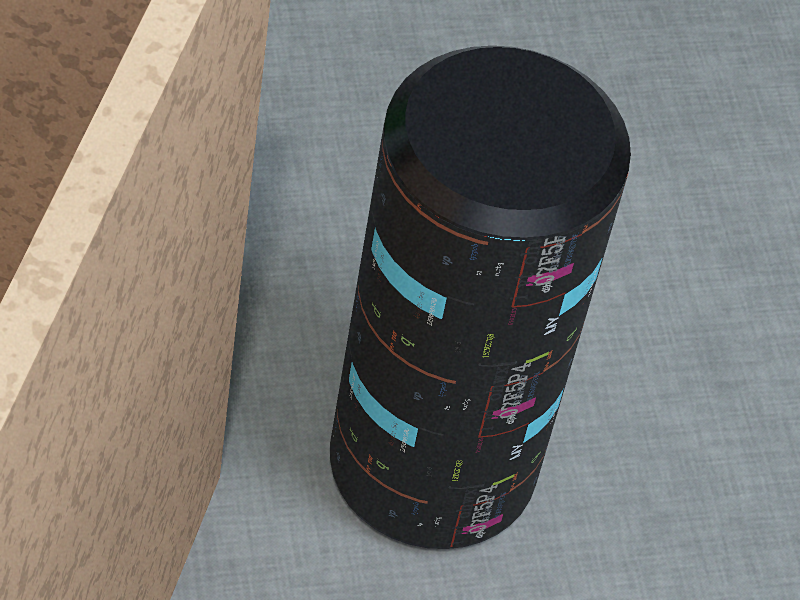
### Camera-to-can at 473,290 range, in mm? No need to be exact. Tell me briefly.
I'd say 534 mm.

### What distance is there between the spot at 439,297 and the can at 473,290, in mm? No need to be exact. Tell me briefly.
About 9 mm.

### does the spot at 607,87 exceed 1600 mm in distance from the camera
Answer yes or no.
No.

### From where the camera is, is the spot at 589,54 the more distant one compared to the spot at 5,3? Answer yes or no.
Yes.

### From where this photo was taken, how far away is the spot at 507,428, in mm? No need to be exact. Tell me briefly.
Roughly 580 mm.

